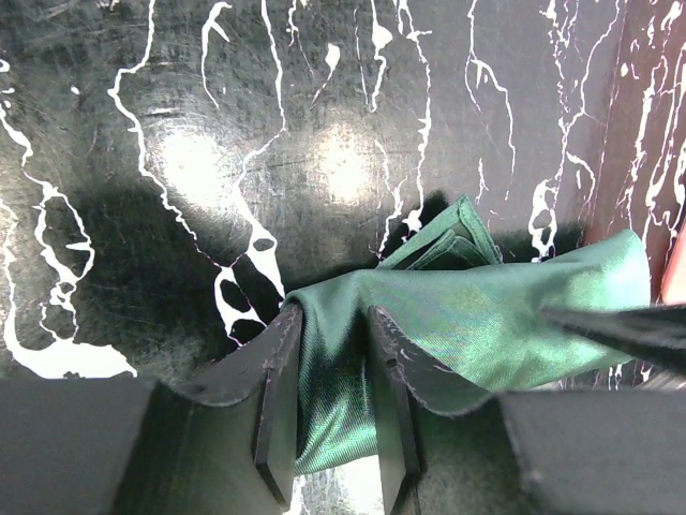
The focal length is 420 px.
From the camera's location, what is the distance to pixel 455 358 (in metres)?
0.17

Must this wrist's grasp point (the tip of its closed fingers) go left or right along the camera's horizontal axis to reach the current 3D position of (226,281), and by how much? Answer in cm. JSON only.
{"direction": "left", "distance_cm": 3.7}

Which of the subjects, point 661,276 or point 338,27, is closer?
point 338,27

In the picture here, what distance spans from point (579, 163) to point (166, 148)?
21.4 cm

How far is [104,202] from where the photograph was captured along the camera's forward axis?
11.2 centimetres

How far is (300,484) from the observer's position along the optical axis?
0.586 ft

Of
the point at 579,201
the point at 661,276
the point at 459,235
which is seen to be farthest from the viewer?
the point at 661,276

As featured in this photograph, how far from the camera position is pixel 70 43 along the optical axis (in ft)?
0.33

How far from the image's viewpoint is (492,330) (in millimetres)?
174

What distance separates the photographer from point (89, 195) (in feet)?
0.36

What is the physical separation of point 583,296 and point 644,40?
0.15m

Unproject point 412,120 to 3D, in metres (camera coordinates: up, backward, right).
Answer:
(0.054, -0.161, 0.026)

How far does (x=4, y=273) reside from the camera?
104 mm

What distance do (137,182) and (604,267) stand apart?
8.40 inches

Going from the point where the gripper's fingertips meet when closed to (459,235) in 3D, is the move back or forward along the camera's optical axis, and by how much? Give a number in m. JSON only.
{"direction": "forward", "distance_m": 0.036}

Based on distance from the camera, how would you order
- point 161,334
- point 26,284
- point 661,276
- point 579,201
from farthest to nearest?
point 661,276, point 579,201, point 161,334, point 26,284

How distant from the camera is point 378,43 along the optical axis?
14.5 cm

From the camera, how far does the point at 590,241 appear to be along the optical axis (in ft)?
0.85

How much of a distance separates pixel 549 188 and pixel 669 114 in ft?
0.43

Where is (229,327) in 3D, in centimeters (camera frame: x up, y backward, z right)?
(-2.2, -14.2, -3.9)

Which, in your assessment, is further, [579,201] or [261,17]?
[579,201]

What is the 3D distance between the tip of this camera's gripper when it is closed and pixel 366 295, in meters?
0.02

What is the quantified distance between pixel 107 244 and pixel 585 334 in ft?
0.53

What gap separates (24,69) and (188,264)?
0.203 feet

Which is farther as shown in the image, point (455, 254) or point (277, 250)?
point (455, 254)

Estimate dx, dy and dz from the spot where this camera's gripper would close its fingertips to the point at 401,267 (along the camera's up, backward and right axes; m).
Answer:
(0.017, -0.027, 0.026)

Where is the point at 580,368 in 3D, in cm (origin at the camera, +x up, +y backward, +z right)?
(-5.4, -20.9, 11.9)
